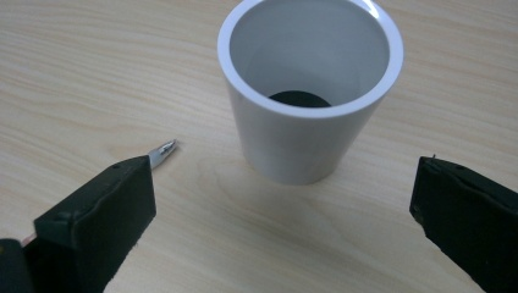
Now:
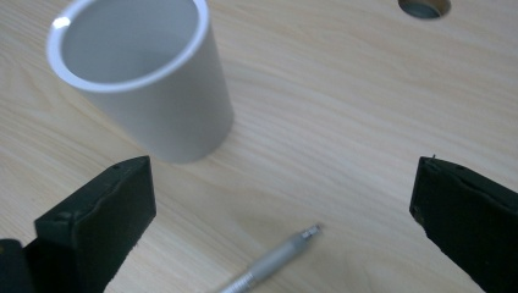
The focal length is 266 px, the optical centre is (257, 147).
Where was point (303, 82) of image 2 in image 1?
[174, 37]
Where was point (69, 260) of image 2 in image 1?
on the gripper
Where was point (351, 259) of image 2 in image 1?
[205, 166]
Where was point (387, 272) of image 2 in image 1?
[235, 171]
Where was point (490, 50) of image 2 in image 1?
out of view
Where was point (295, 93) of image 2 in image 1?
[166, 46]
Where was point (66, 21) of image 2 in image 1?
out of view
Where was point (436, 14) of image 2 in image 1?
out of view
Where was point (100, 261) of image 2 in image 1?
on the gripper
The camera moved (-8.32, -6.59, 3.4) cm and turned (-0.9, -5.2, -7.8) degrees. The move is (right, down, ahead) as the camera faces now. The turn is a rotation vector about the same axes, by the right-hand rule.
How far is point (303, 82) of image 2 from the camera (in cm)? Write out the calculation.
Match in image 1: (174, 37)
Lens distortion: small
With the camera's turn undone = (174, 37) rotated by (0.9, 5.2, 7.8) degrees = (215, 26)
Parallax in x = 215 - 303 = -88 px
Pixels from centre = 215 - 257 = -42 px
Depth = (focal length * move right - pixels from centre * move ahead) / parallax = (266 * (-8.32) - (-42) * 3.4) / (-88) = (-2213.12 - (-142.8)) / (-88) = -2070.32 / (-88) = 23.5 cm
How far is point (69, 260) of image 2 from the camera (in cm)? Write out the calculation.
Match in image 1: it moves with the camera, so can't triangulate
Depth by eye: about 5.5 cm
